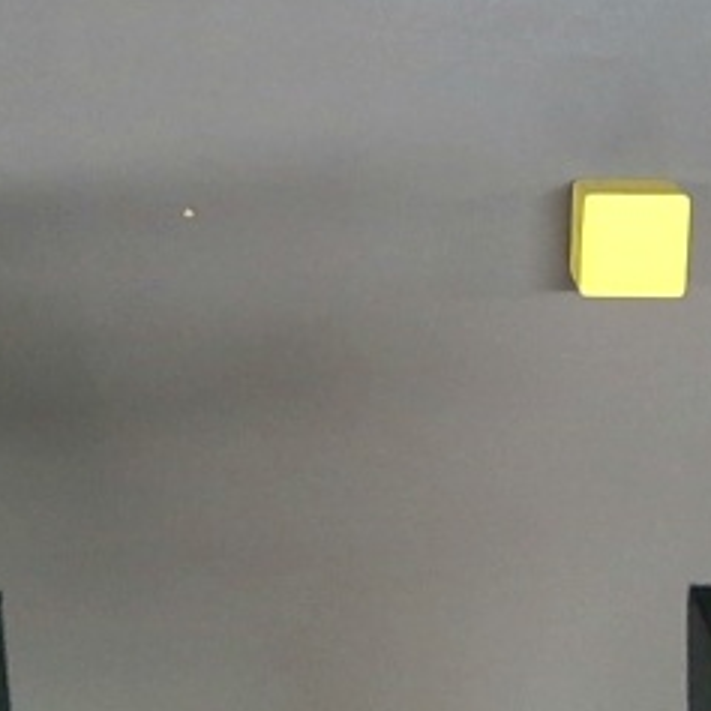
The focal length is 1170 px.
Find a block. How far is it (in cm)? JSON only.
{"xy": [628, 238], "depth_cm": 54.9}
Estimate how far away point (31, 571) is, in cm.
63.2
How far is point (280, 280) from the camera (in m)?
0.600
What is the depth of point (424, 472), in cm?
61.5
